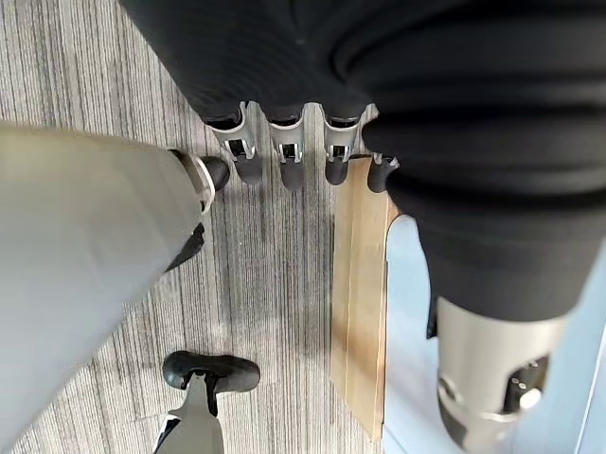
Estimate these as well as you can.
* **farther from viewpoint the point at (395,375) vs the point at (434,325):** The point at (395,375).
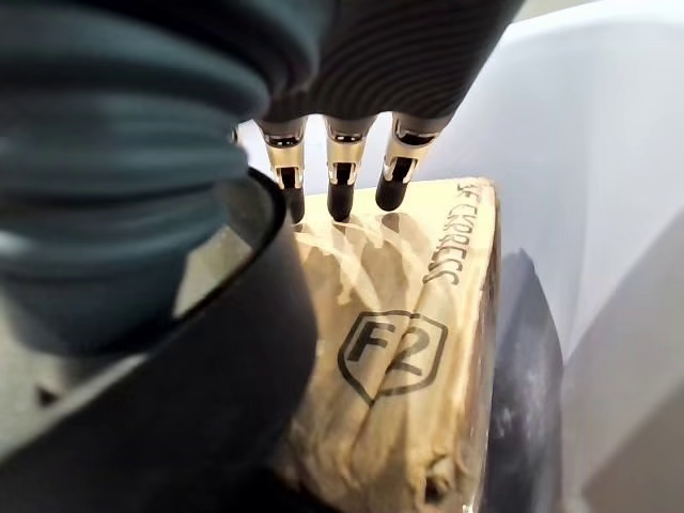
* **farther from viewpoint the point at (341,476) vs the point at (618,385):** The point at (618,385).
